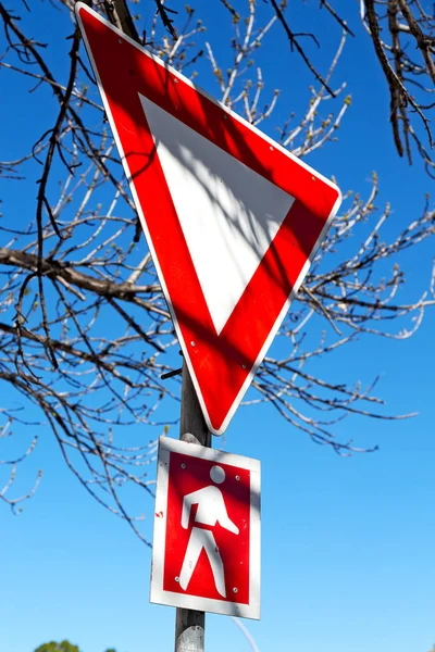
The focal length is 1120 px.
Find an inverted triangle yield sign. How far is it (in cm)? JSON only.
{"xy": [210, 212], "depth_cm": 248.0}
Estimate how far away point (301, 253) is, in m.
2.660
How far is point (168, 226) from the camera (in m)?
2.386
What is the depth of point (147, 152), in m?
2.407
